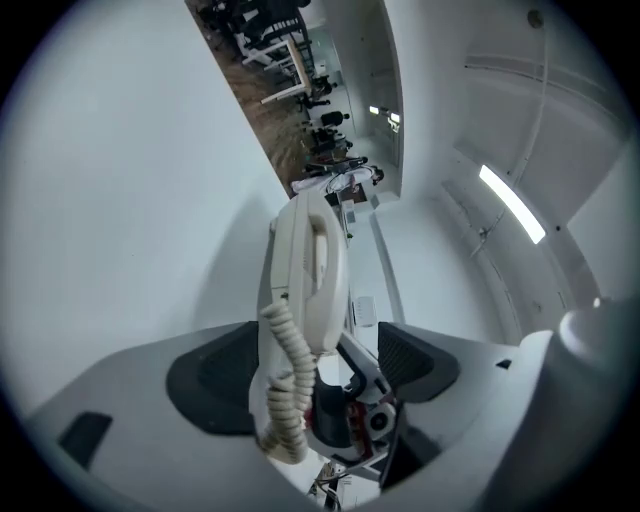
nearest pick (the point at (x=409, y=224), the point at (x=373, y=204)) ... the point at (x=409, y=224)
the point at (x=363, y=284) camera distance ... 8 feet
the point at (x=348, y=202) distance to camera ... 10 feet
